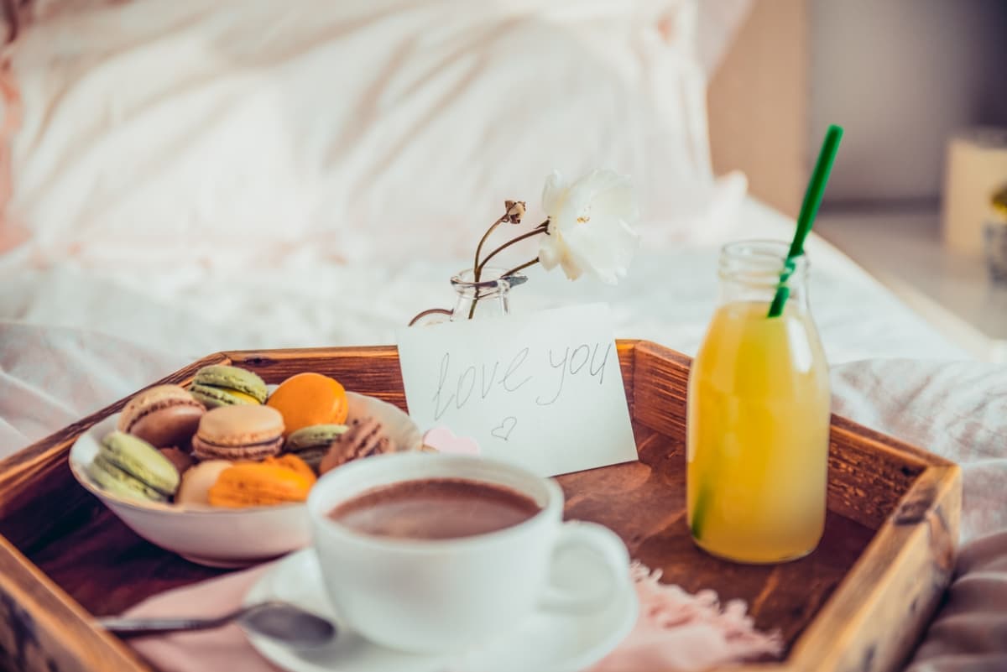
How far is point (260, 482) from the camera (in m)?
0.471
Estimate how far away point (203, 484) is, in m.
0.496
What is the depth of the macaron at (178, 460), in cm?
53.6
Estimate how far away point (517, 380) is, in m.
0.629
